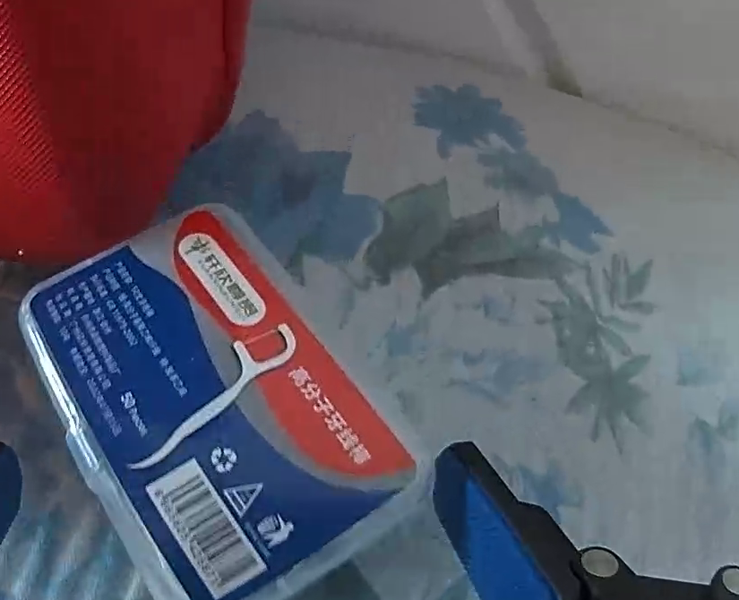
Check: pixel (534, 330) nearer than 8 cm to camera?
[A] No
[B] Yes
[A] No
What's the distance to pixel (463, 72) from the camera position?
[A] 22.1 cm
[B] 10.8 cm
[A] 22.1 cm
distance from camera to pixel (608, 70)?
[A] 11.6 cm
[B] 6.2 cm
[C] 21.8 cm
[C] 21.8 cm
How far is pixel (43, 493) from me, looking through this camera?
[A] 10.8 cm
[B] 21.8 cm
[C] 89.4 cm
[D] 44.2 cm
[A] 10.8 cm
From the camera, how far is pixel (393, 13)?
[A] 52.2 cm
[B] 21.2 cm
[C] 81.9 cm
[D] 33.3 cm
[B] 21.2 cm
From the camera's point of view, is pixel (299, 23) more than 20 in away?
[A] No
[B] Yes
[A] No
